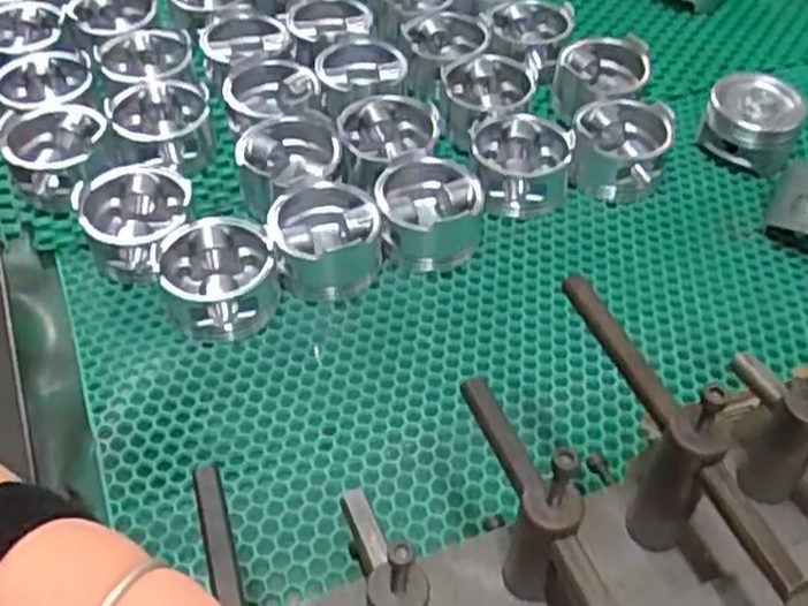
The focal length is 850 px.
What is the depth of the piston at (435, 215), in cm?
63.5
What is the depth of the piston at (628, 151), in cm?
69.3
